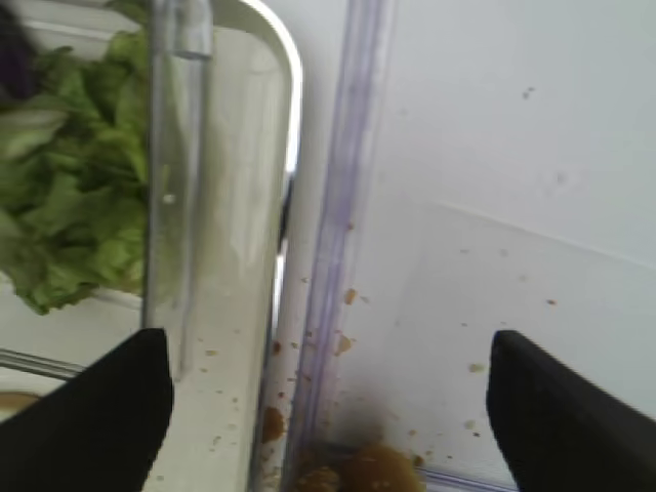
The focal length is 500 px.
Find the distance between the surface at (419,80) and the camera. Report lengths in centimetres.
19.1 centimetres

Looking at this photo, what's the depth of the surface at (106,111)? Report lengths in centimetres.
17.8 centimetres

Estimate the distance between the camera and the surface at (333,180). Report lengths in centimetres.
20.4 centimetres

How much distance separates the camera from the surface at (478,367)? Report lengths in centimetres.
21.8 centimetres

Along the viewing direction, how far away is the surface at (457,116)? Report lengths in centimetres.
19.4 centimetres

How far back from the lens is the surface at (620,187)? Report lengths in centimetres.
19.5 centimetres

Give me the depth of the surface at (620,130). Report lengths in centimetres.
19.0 centimetres

